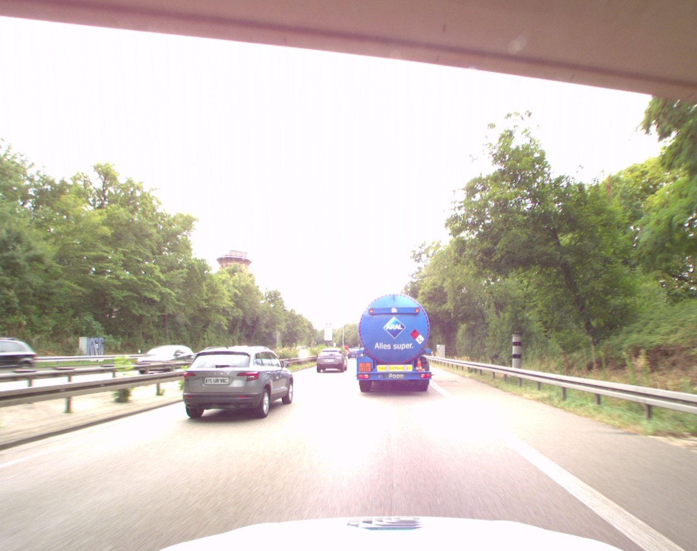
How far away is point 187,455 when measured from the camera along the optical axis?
637 cm

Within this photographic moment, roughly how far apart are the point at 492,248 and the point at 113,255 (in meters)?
32.7

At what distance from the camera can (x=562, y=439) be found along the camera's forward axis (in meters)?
6.83

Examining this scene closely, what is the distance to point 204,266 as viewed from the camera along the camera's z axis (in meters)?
52.9

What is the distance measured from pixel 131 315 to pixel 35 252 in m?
21.2

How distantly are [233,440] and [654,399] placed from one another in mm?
7582

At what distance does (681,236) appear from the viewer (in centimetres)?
1566

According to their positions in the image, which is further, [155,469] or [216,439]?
[216,439]

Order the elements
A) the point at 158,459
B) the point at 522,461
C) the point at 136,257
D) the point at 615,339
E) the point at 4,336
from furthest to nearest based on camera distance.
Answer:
the point at 136,257 > the point at 4,336 > the point at 615,339 > the point at 158,459 > the point at 522,461

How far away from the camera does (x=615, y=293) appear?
18.0 meters

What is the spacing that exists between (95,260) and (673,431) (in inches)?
1817

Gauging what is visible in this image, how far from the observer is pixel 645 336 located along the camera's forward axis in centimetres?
1447

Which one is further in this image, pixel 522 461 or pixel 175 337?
pixel 175 337

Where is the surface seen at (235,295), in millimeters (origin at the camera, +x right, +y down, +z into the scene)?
(-18040, 3589, 74220)

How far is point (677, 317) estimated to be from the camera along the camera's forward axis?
14130 mm

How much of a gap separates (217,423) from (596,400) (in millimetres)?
9705

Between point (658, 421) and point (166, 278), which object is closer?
point (658, 421)

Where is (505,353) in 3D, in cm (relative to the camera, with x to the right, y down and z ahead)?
(1021, 502, 2812)

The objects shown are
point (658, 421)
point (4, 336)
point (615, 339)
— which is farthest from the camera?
point (4, 336)

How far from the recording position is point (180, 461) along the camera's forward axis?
5.99 metres

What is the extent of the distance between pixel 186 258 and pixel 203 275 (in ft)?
9.30

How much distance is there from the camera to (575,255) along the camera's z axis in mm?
18952

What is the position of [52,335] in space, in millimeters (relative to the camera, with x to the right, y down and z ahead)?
(-23283, 4910, 36746)
